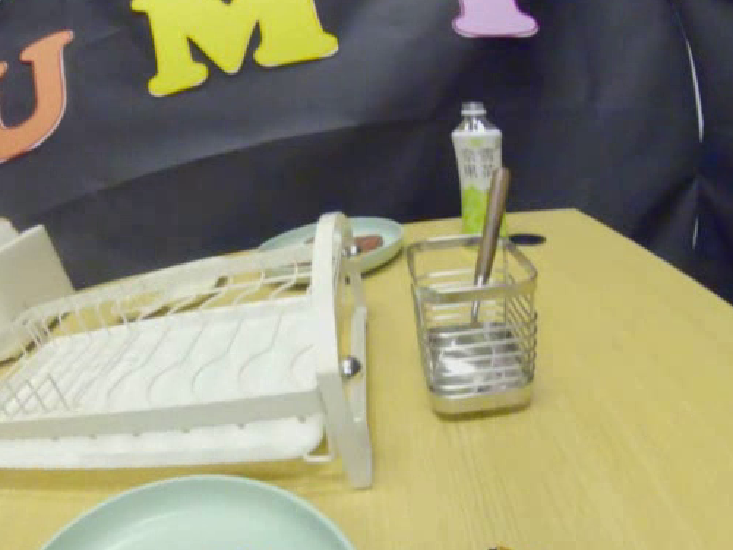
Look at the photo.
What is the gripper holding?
Nothing that can be seen
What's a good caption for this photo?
A white dish rack, a metal utensil basket, pale green plates and a bottle on a wooden table.
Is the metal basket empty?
No, a utensil is in it
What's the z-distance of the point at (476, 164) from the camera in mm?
About 533 millimetres.
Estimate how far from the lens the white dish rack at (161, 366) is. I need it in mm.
About 412 millimetres.
